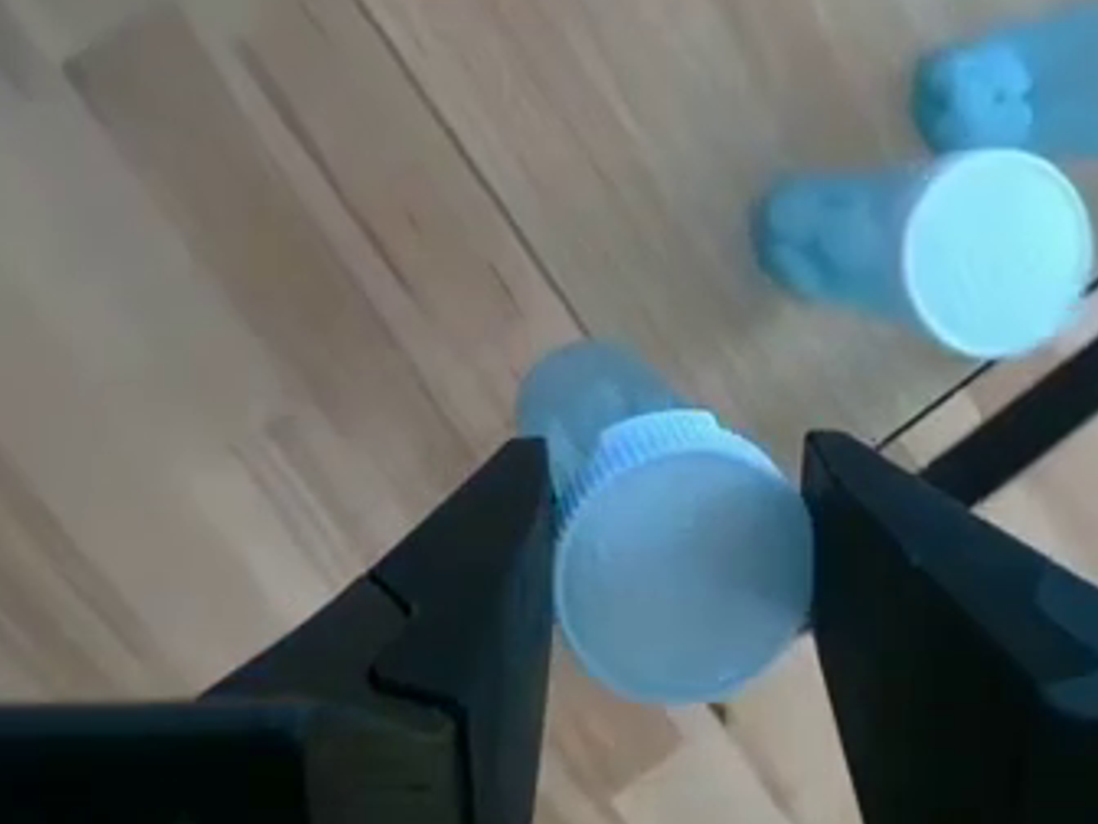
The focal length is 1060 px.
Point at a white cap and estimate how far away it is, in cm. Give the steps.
Location: (1001, 220)
Edge pixels: (998, 152), (998, 358)
Size in pixels = 358 - 152 = 206 px
Real size ≈ 2.6 cm
Distance = focal length × real size / size in pixels = 1060 × 2.6 / 206 = 13.4 cm
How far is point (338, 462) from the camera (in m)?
0.327
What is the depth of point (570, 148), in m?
0.182
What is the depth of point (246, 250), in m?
0.315
